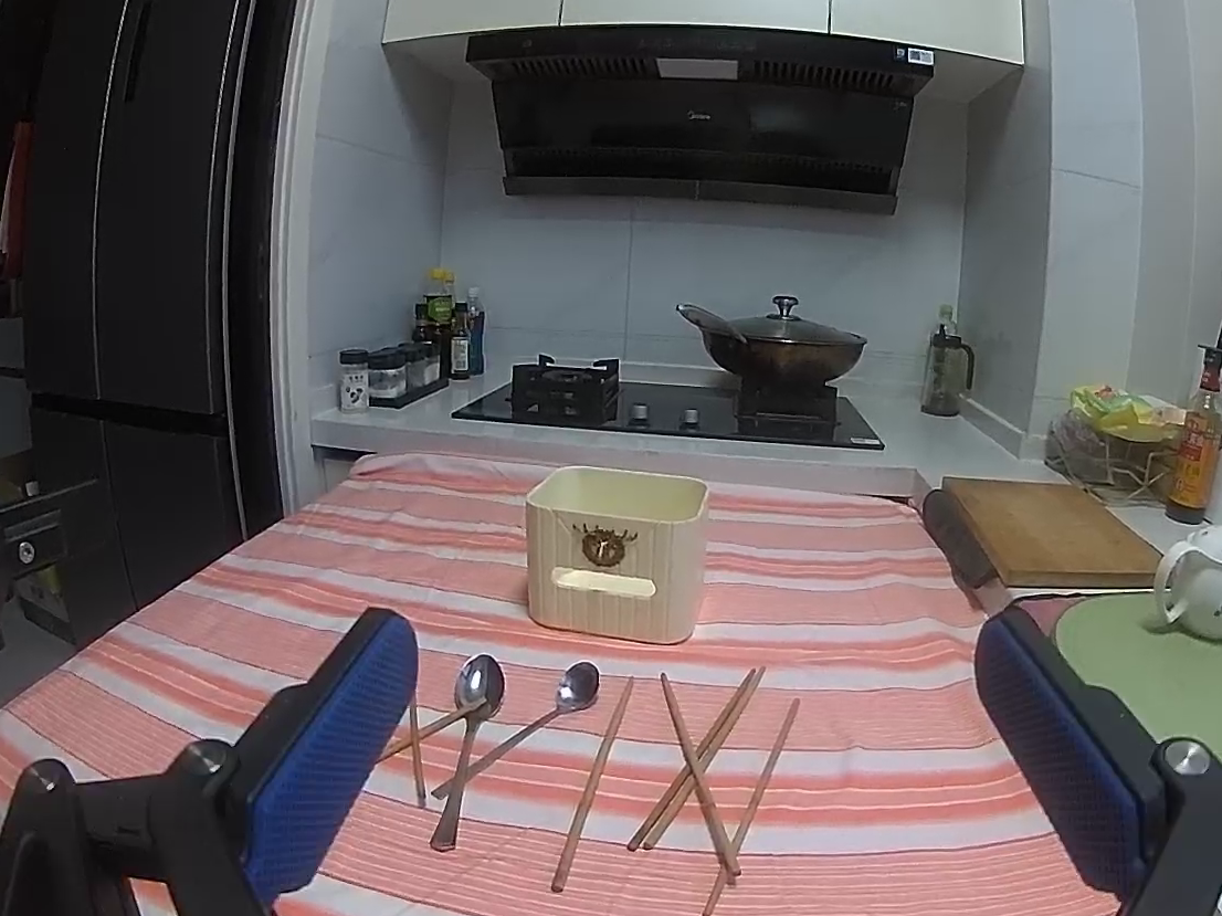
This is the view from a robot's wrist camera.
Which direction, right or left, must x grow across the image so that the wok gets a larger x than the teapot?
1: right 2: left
2
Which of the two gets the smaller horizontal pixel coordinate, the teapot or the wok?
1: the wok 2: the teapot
1
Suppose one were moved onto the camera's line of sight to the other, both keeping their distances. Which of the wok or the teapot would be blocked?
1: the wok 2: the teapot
1
